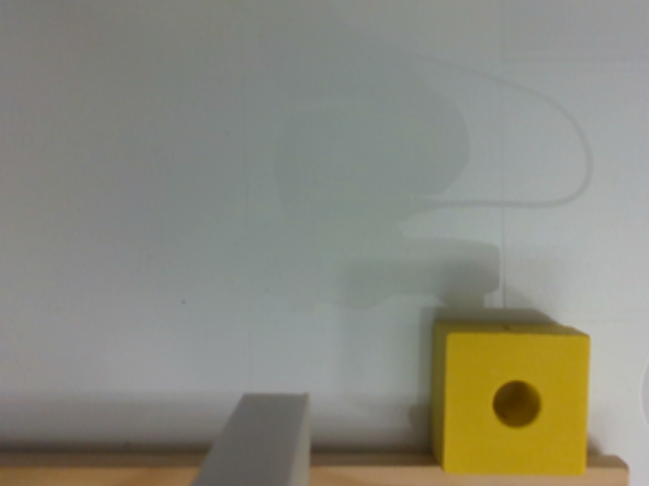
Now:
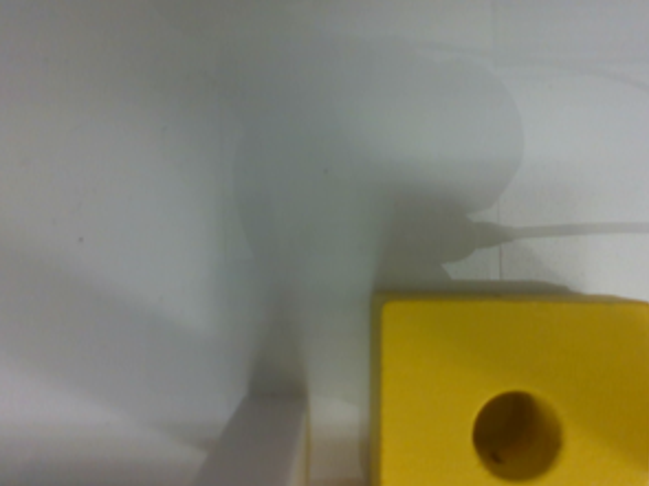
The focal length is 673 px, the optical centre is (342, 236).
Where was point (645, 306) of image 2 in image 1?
[587, 337]
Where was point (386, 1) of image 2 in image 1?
[443, 149]
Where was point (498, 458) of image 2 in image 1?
[505, 415]
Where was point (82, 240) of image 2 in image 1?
[266, 289]
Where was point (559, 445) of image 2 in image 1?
[539, 408]
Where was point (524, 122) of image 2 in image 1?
[524, 220]
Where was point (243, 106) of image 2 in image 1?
[359, 211]
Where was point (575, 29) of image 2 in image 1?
[555, 166]
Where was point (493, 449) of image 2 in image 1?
[502, 410]
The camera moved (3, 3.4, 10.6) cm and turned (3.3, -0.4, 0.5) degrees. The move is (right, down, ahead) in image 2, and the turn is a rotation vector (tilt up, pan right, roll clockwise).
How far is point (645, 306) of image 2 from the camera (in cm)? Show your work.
Same point in image 1: (587, 337)
Lens distortion: small
Without the rotation = (587, 337) rotated by (-3.3, 0.4, -0.5) degrees = (596, 375)
Disparity in y = 375 - 306 = 69 px
Pixels from centre = 375 - 236 = 139 px
Depth = (focal length * move down - pixels from centre * move ahead) / disparity = (673 * 3.4 - 139 * 10.6) / 69 = (2288.2 - 1473.4) / 69 = 814.8 / 69 = 11.8 cm
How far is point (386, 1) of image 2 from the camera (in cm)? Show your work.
Same point in image 1: (443, 149)
Lens distortion: small
Without the rotation = (443, 149) rotated by (-3.3, 0.4, -0.5) degrees = (447, 187)
Disparity in y = 187 - 1 = 186 px
Pixels from centre = 187 - 236 = -49 px
Depth = (focal length * move down - pixels from centre * move ahead) / disparity = (673 * 3.4 - (-49) * 10.6) / 186 = (2288.2 - (-519.4)) / 186 = 2807.6 / 186 = 15.1 cm
